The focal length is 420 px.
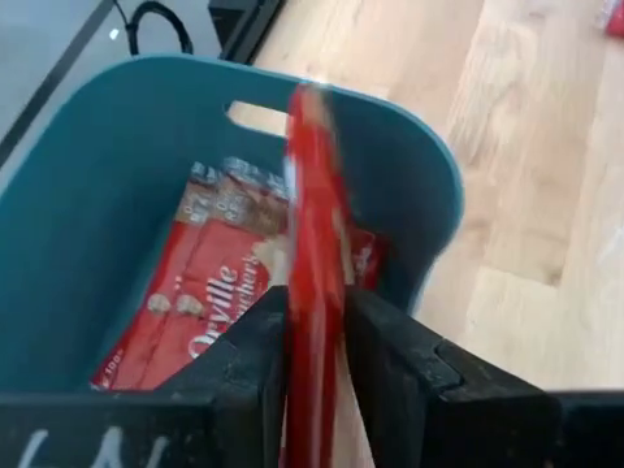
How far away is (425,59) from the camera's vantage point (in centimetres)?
33.6

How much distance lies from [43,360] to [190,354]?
83 mm

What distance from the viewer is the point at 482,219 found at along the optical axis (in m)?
0.285

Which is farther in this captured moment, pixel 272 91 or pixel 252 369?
pixel 272 91

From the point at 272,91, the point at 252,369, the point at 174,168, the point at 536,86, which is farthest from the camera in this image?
the point at 536,86

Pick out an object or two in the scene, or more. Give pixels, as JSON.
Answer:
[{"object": "popcorn bag", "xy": [311, 195]}]

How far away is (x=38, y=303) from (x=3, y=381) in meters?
0.039

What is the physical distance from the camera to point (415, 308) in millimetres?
182

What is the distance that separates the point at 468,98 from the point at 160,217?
0.239 meters

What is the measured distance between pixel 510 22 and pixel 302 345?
1.169ft

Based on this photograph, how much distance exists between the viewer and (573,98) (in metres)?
0.315

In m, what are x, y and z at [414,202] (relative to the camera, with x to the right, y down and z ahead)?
(0.048, -0.015, 0.203)

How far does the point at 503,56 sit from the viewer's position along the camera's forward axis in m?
0.333

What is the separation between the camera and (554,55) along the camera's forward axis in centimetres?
33.1

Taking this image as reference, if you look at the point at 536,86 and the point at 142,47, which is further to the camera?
the point at 142,47

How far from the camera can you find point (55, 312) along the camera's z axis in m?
0.214

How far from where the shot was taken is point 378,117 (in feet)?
0.609

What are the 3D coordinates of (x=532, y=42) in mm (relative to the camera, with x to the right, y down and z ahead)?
(169, -148, 337)
